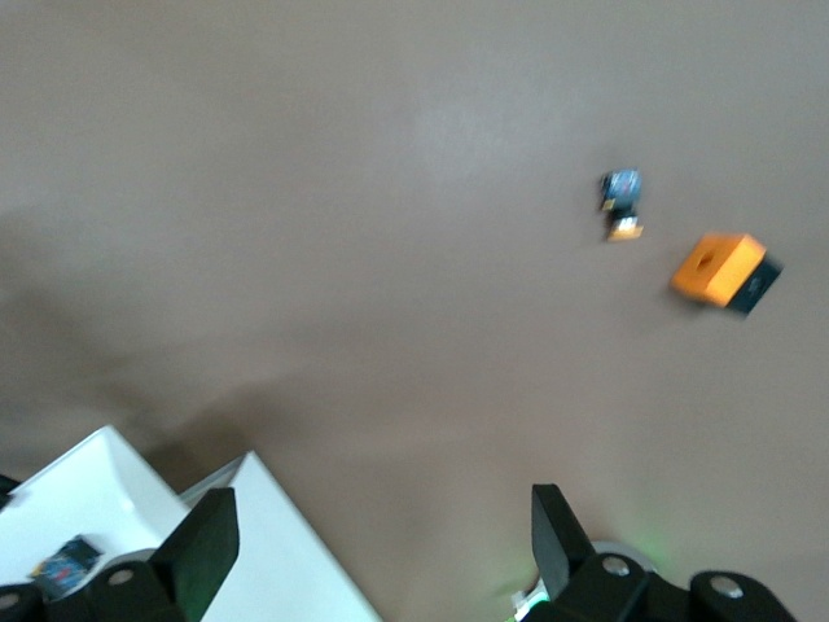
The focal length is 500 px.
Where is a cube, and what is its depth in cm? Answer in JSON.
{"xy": [720, 268], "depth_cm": 56.8}
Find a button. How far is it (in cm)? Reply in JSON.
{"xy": [623, 204], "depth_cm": 59.7}
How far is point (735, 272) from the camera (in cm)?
56.7
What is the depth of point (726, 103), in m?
0.60
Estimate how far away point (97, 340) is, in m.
0.61
